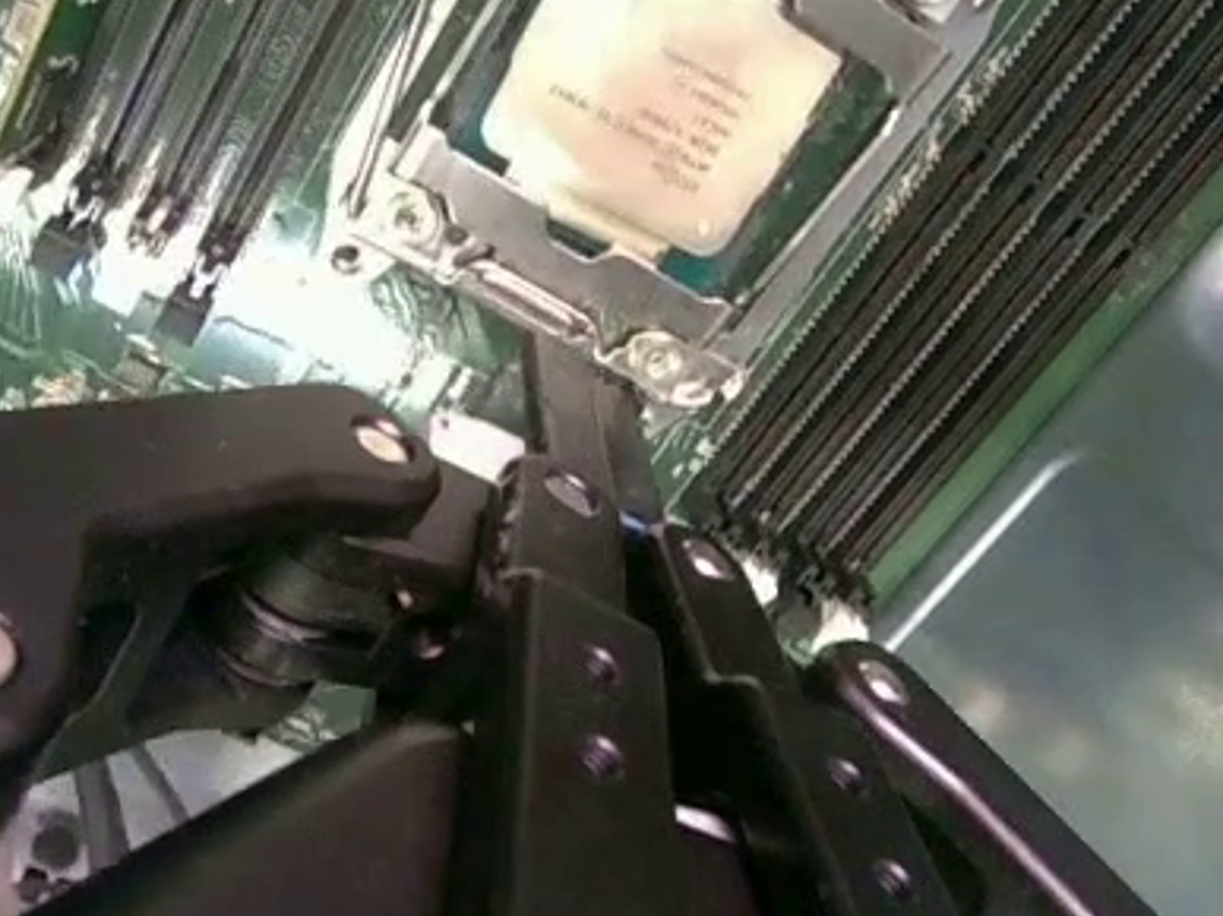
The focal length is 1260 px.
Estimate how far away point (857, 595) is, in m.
0.221
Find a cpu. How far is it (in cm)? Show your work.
Location: (655, 71)
Endpoints: (531, 22), (781, 164)
Apparent span = √((781 - 531)² + (164 - 22)²) = 288 px
True span ≈ 4.3 cm
Depth = focal length · true span / apparent span = 1260 · 4.3 / 288 = 18.8 cm
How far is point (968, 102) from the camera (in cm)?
19.3
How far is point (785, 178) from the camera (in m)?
0.196
